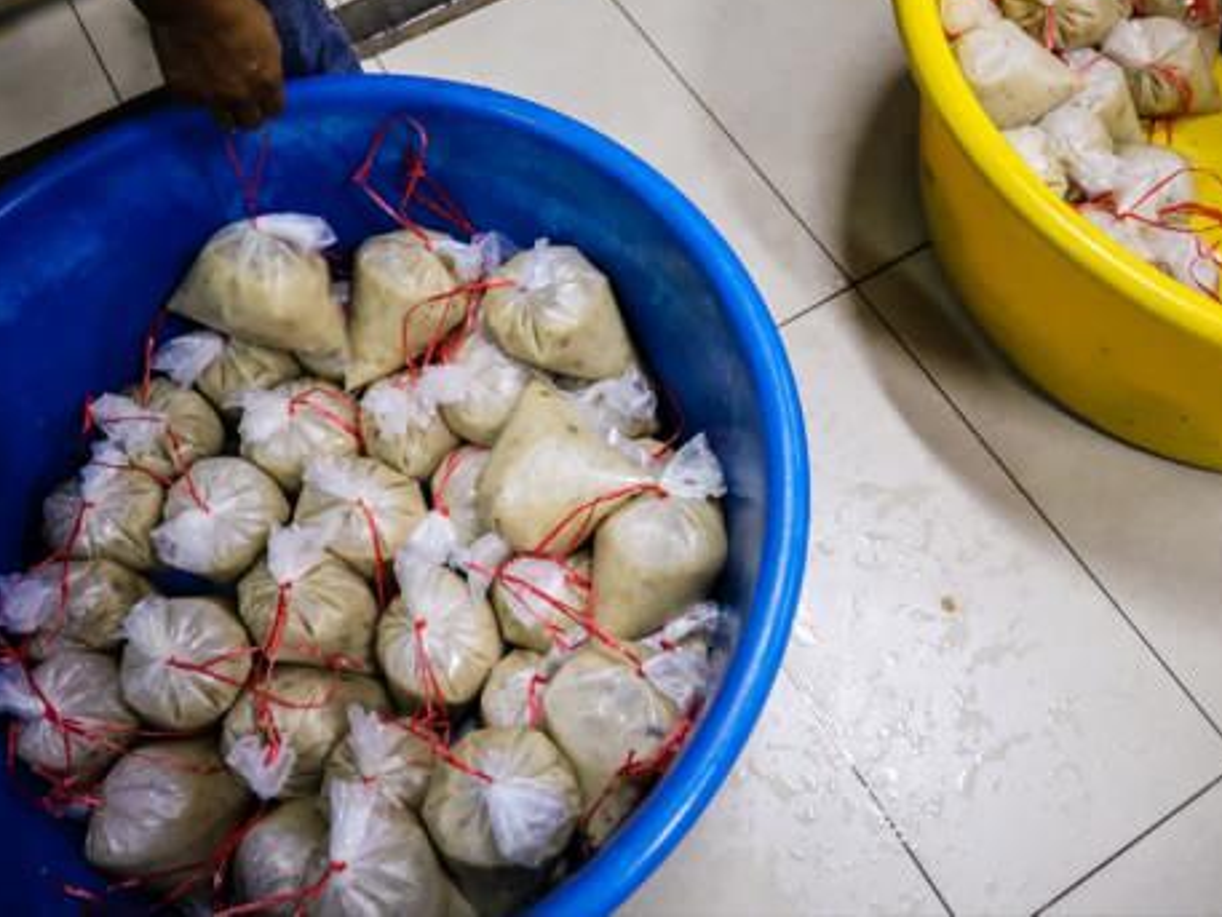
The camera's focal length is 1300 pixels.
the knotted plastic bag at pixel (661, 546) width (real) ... 94mm.
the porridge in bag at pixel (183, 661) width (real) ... 103mm.
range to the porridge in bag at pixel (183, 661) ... 998mm.
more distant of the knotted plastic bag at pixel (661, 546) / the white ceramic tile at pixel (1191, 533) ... The white ceramic tile.
